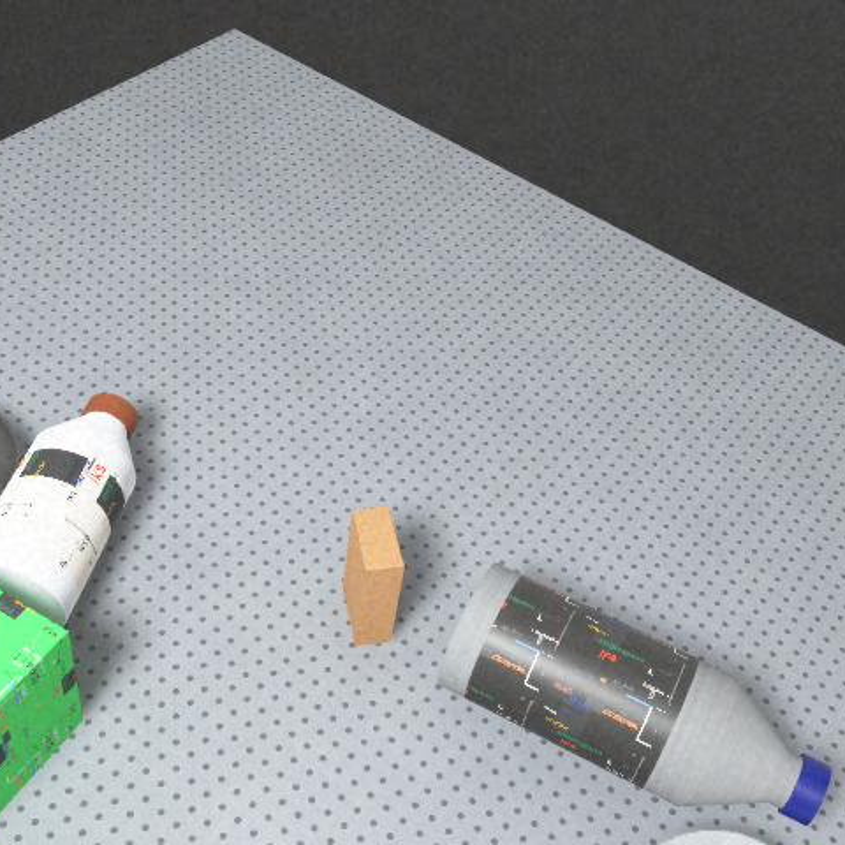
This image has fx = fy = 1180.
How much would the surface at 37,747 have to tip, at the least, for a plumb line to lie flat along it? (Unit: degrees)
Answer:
Around 0 deg.
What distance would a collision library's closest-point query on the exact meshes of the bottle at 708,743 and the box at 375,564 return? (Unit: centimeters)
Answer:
Around 3.5 centimeters.
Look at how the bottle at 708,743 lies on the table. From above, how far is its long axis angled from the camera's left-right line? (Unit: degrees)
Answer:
Around 27 deg.
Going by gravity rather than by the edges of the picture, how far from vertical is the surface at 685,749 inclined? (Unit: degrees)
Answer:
Around 43 deg.
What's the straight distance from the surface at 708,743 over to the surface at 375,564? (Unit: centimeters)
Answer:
Around 17.3 centimeters.
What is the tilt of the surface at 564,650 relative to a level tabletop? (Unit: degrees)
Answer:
Around 20 deg.
